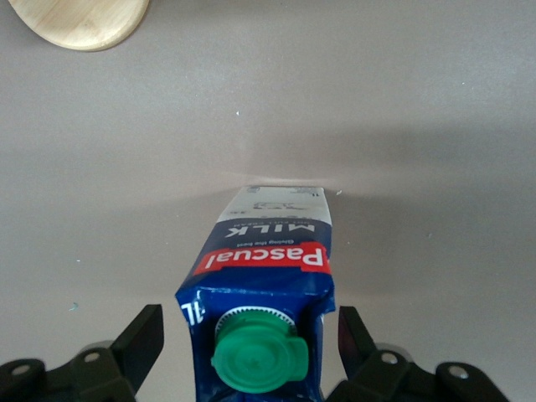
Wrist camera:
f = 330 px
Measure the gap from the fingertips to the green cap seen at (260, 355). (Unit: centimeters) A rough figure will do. About 5 cm.
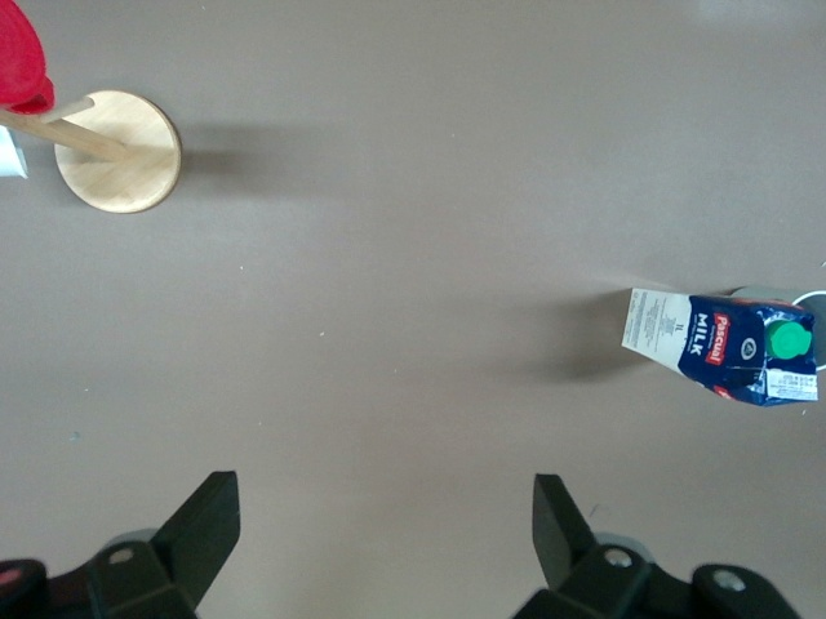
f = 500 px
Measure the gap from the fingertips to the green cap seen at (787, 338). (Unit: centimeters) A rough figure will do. About 38 cm.
